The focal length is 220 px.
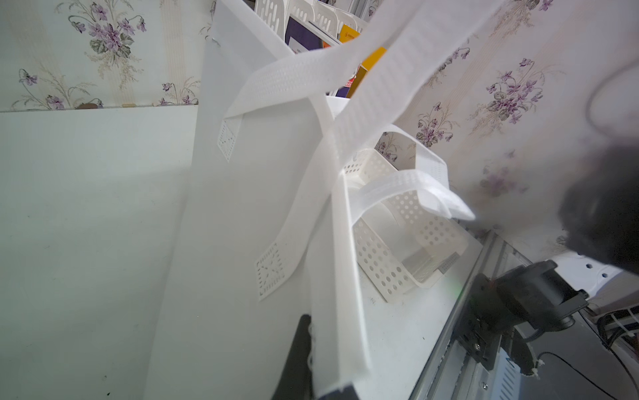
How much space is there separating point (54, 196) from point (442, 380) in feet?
2.037

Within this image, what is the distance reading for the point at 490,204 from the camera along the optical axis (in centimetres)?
67.6

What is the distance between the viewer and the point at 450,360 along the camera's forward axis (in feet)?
1.197

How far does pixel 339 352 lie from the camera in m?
0.065

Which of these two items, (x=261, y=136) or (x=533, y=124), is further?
(x=533, y=124)

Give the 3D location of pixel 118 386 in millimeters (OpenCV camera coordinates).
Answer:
(-196, 176, 223)

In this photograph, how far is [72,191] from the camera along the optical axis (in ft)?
1.077

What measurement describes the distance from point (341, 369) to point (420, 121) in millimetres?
812

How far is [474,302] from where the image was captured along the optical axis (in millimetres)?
450

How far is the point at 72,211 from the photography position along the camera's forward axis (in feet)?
1.017

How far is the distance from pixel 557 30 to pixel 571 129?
21.5cm

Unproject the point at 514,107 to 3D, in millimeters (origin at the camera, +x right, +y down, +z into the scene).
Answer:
(524, -221, 589)

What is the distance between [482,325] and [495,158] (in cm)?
44.6

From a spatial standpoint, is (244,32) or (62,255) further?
(62,255)

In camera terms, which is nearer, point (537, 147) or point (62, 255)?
point (62, 255)

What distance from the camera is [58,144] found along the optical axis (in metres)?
0.371

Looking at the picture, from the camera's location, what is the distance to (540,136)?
57.2 cm

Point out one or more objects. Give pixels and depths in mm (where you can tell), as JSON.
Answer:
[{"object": "low tray", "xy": [377, 266], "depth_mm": 384}, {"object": "ice pack", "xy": [420, 263]}]
